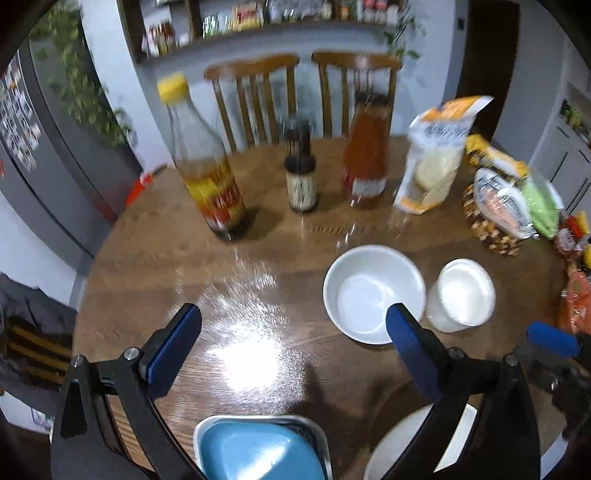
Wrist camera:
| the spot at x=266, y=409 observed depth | 20.7 cm |
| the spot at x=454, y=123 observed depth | 23.8 cm |
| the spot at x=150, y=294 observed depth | 30.3 cm |
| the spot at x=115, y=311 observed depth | 28.5 cm |
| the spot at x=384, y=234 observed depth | 33.3 cm |
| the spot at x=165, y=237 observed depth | 36.8 cm |
